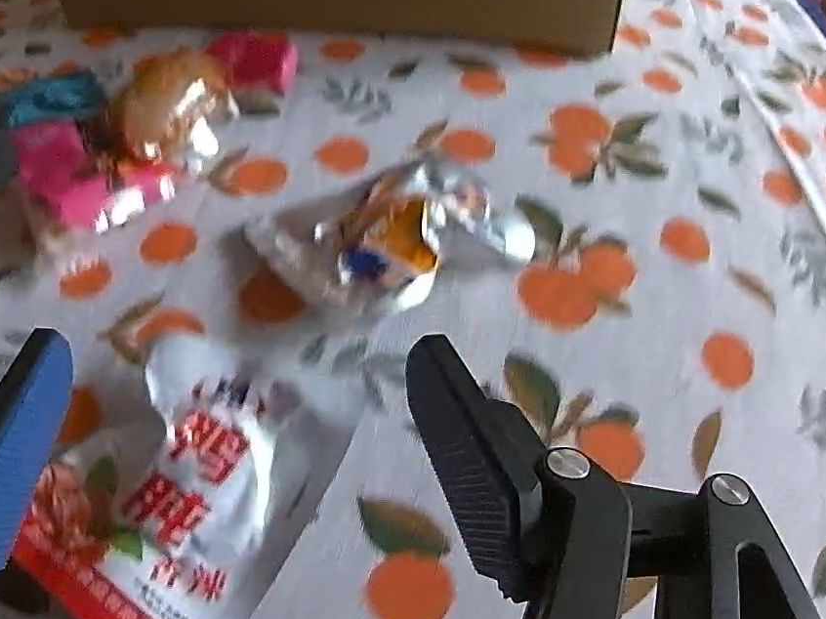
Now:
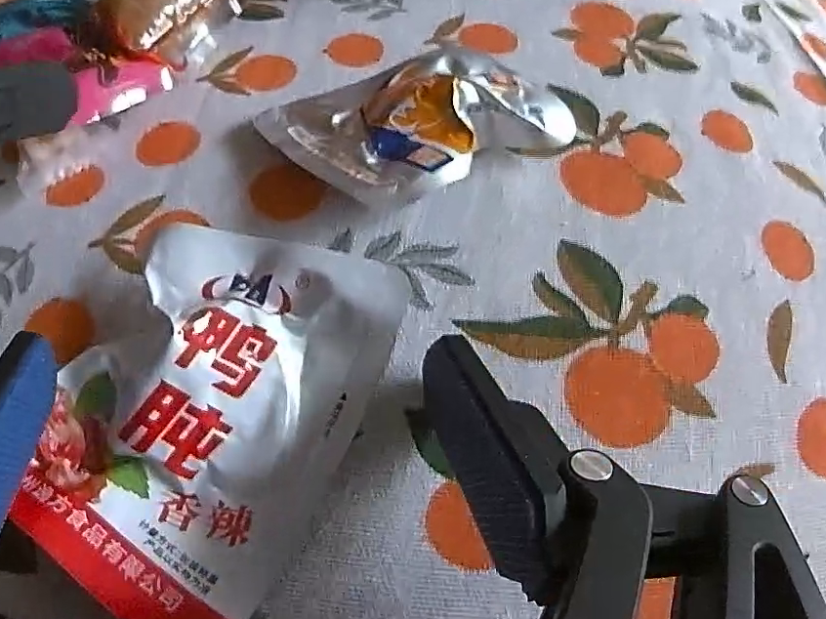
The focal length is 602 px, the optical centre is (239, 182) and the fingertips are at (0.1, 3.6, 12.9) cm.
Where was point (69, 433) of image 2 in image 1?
[79, 504]
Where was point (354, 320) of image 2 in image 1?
[316, 429]
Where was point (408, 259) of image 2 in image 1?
[371, 365]
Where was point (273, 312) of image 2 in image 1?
[250, 414]
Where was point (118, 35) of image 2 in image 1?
[126, 141]
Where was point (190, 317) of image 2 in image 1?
[181, 417]
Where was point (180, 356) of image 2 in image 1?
[171, 449]
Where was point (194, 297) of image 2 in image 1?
[185, 397]
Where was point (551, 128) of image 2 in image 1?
[511, 248]
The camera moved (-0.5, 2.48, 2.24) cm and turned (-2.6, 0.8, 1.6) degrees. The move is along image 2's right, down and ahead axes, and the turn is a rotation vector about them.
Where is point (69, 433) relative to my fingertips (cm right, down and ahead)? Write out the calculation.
In image 1: (79, 504)
Lens distortion: too large to triangulate
Estimated depth ≈ 11.3 cm
Right of the camera ≈ -3.5 cm
Down from the camera ≈ 5.2 cm
Offset = (right, down, depth) - fingertips = (-3.5, 5.2, 11.3) - (0.1, 3.6, 12.9) = (-3.6, 1.6, -1.6) cm
Between the fingers? maybe
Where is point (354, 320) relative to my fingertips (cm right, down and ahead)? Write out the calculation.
In image 1: (316, 429)
Lens distortion: too large to triangulate
Estimated depth ≈ 12.2 cm
Right of the camera = (x - centre x) * depth / focal length = (354 - 239) * 12.2 / 602 = 2.3 cm
Down from the camera = (y - centre y) * depth / focal length = (320 - 182) * 12.2 / 602 = 2.8 cm
Offset = (right, down, depth) - fingertips = (2.3, 2.8, 12.2) - (0.1, 3.6, 12.9) = (2.2, -0.8, -0.7) cm
Between the fingers? maybe
